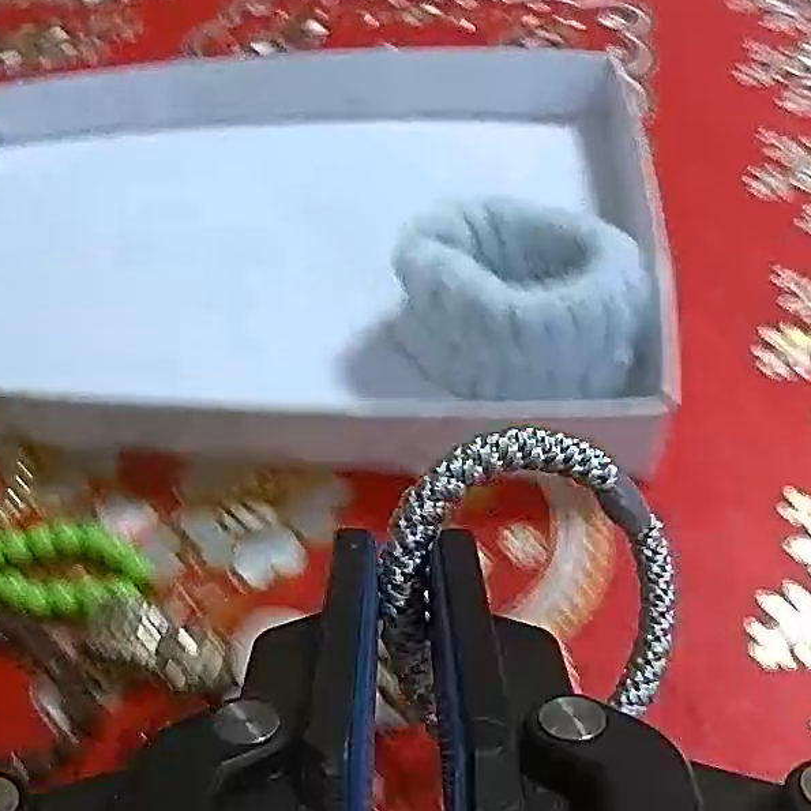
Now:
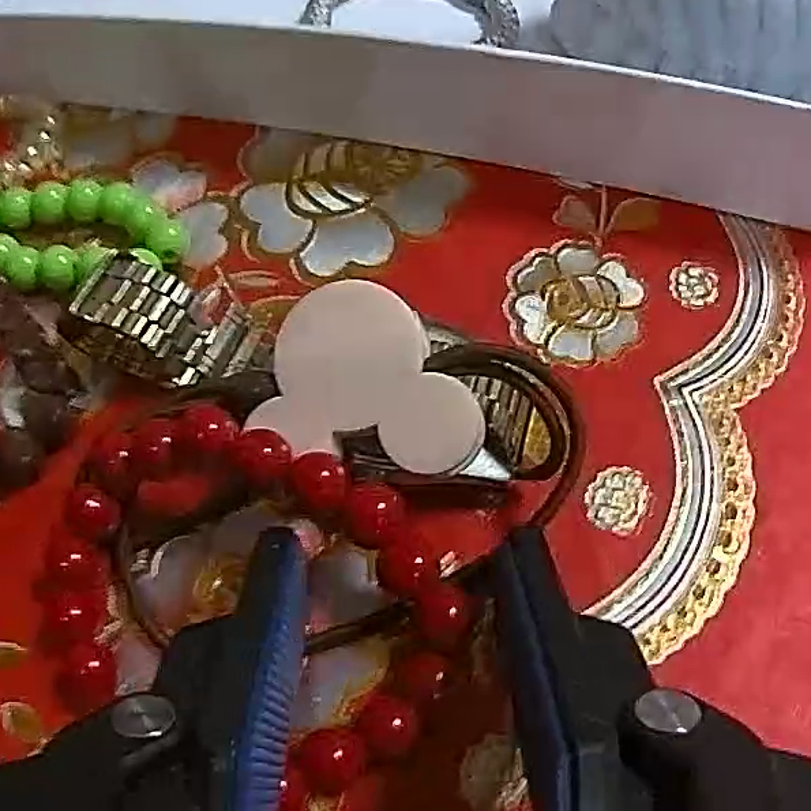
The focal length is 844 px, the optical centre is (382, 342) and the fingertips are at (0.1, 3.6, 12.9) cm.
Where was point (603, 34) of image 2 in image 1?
[433, 347]
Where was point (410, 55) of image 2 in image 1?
[292, 418]
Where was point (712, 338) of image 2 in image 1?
[538, 585]
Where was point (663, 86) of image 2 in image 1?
[474, 415]
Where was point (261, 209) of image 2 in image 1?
[198, 530]
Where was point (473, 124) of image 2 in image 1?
[345, 452]
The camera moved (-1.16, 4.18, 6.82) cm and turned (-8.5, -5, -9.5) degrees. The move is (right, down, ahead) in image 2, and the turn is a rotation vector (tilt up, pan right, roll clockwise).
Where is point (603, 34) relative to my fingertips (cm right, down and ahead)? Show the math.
Match in image 1: (433, 347)
Lens distortion: too large to triangulate
Depth by eye ~ 18.4 cm
Right of the camera ~ 5.2 cm
Down from the camera ~ -7.2 cm
Offset = (right, down, depth) - fingertips = (5.2, -7.2, 18.4) - (0.1, 3.6, 12.9) = (5.1, -10.8, 5.5) cm
Is that point where the fingertips would close? no
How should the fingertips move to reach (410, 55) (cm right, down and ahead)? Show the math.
Match in image 1: (292, 418)
Lens distortion: small
Without the rotation = (292, 418) rotated by (8.5, 5, 9.5) degrees = (365, 283)
Shift in y = 283 - 55 = 228 px
Pixels from centre = 283 - 342 = -59 px
Depth = (focal length * move down - pixels from centre * move ahead) / shift = (844 * 4.18 - (-59) * 6.82) / 228 = (3527.92 - (-402.38)) / 228 = 3930.3 / 228 = 17.2 cm
Right of the camera ~ 0.6 cm
Down from the camera ~ -6.1 cm
Offset = (right, down, depth) - fingertips = (0.6, -6.1, 17.2) - (0.1, 3.6, 12.9) = (0.5, -9.7, 4.3) cm
Is that point where the fingertips would close? no
